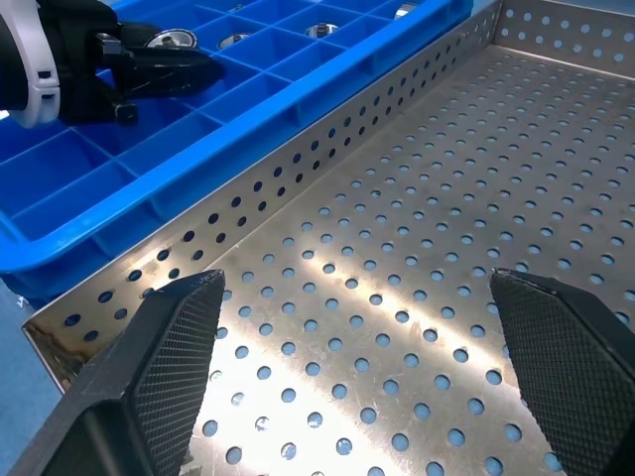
### how far away is the surface at (188,27) from the camera in this shot
I need it in mm. Number only.
364

### From the camera, how far is the surface at (18,187) in mm? Number only.
220

### At what distance from the camera does the surface at (355,313) appear in mm? Number only.
194

### how far away is the surface at (32,112) from the surface at (137,346)
I need it in mm. Number only.
181

### Quick one: depth of the surface at (181,428) in mm? Number only.
70

### am i right that the surface at (32,112) is further from camera than the surface at (137,346)
Yes

### Taking 200 millimeters as the threshold, is the surface at (488,25) beyond it from the camera?
Yes

